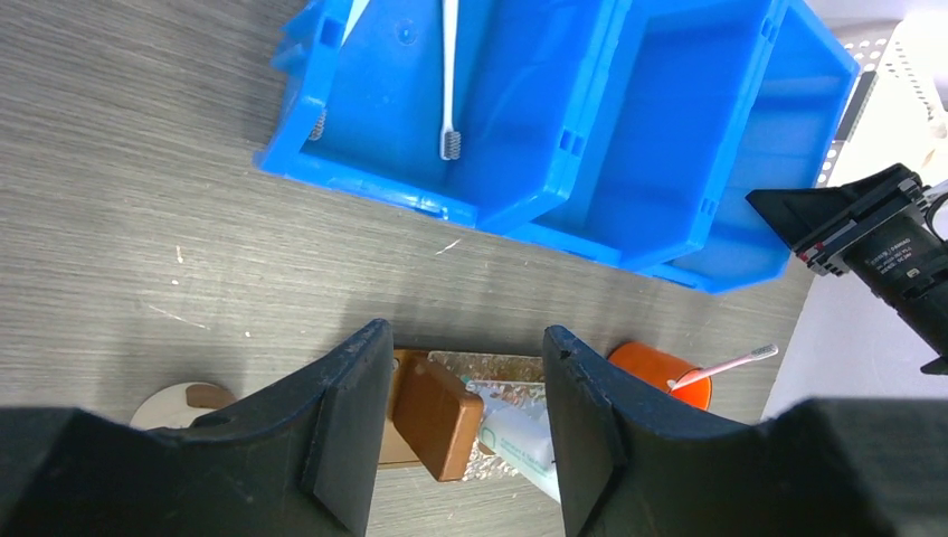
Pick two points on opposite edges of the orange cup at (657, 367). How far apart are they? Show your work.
Actual size ≈ 10.5 cm
Edge pixels: (617, 347), (710, 394)
Apparent size = √((710 - 617)² + (394 - 347)²) = 104 px
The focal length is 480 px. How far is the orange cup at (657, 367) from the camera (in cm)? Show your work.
Depth = focal length × actual size / apparent size = 480 × 10.5 / 104 = 48.5 cm
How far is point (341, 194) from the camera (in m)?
0.332
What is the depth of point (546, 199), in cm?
29.1
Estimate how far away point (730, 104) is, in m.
0.359
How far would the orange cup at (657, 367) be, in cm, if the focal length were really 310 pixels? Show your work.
Depth = focal length × actual size / apparent size = 310 × 10.5 / 104 = 31.3 cm
